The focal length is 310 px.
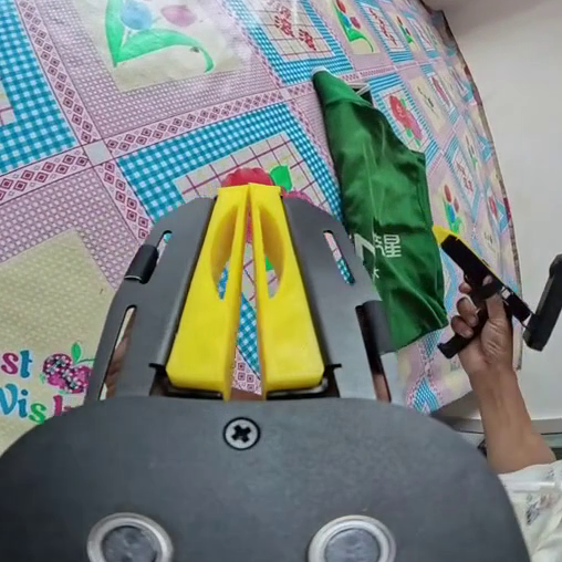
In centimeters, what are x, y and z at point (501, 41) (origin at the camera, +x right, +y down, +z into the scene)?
(134.2, -124.4, 116.5)

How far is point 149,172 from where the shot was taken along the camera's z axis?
9.29 inches

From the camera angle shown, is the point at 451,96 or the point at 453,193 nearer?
the point at 453,193

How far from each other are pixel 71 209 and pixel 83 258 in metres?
0.04

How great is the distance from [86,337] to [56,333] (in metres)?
0.02

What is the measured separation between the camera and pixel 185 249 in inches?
3.57

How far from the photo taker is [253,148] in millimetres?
314

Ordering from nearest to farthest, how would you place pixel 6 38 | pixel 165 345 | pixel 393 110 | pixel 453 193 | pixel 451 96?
pixel 165 345 < pixel 6 38 < pixel 393 110 < pixel 453 193 < pixel 451 96

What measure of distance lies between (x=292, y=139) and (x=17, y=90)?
0.31 m

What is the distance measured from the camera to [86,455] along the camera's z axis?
0.156 ft

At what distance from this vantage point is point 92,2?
0.19 m

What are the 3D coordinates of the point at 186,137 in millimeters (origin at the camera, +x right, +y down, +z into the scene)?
(-89, -132, 260)

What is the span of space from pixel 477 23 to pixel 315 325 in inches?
90.14

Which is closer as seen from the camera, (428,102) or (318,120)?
(318,120)

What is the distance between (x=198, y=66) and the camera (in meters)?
0.27

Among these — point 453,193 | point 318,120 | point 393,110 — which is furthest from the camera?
point 453,193

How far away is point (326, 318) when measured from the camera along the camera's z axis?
81 mm

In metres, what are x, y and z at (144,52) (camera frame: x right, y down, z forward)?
(-0.137, -0.220, 0.231)

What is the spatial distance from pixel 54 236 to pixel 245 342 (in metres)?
0.19

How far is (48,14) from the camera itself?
0.524 feet

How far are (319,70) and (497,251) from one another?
1054mm

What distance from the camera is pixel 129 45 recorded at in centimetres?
22.0

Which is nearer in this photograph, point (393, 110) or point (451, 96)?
point (393, 110)
